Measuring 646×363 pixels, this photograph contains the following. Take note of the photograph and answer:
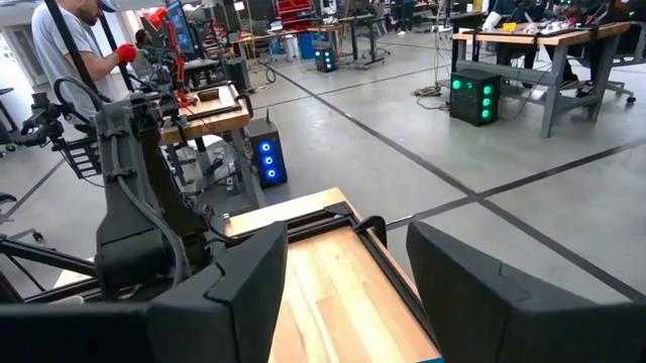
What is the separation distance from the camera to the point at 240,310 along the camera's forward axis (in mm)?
63

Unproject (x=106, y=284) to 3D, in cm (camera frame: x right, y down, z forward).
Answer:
(-21.9, 10.8, 33.2)

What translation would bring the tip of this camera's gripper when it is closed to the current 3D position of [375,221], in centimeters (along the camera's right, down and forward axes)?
(11.5, 8.0, 65.1)

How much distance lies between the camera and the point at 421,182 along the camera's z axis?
2.57 meters

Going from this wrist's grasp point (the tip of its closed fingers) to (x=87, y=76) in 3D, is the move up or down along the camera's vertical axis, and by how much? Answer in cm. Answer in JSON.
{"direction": "up", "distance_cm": 54.9}

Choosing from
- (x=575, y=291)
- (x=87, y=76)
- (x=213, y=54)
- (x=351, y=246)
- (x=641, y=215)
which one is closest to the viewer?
(x=351, y=246)

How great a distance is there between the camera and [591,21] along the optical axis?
2.79 m

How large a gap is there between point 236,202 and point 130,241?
218.0 centimetres

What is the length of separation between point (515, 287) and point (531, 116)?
3996 mm

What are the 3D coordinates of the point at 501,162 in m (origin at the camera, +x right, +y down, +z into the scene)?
(1.461, -0.130, 2.655)

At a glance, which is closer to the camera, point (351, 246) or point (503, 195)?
point (351, 246)

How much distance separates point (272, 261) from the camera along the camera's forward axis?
3.29 inches

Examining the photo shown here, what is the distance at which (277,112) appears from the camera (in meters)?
4.73

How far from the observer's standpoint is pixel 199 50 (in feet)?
10.00

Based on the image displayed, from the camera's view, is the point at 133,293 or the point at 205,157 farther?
the point at 205,157

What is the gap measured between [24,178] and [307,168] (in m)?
3.20

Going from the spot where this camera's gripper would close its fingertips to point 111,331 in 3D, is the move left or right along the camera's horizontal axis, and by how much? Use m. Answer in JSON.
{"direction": "left", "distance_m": 0.033}

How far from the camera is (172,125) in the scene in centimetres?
182.4

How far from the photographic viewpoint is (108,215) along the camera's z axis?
1.166 ft

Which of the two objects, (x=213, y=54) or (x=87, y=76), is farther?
(x=213, y=54)

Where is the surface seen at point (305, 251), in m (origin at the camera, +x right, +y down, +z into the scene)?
(-0.037, 0.166, 0.748)

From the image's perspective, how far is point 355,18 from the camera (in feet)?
19.04

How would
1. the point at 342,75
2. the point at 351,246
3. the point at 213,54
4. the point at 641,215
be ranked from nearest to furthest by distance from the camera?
the point at 351,246 < the point at 641,215 < the point at 213,54 < the point at 342,75

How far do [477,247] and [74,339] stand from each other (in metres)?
2.08

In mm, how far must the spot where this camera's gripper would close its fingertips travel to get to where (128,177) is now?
369

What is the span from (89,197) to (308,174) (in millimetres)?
2067

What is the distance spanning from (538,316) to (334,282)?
0.63 meters
